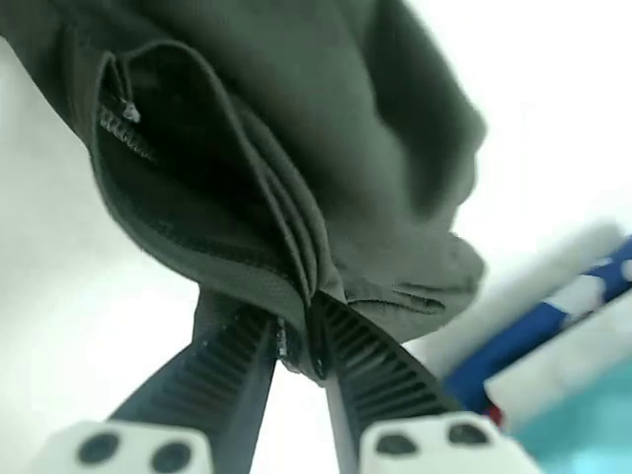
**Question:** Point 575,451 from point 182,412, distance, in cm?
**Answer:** 13.7 centimeters.

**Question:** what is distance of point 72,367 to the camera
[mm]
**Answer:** 196 millimeters.

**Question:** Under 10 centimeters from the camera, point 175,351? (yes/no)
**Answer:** No.

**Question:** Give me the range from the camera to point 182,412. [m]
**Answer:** 0.084 meters.

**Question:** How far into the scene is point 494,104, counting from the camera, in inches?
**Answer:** 7.5 inches.

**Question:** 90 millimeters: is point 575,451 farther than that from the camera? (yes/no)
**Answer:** Yes.

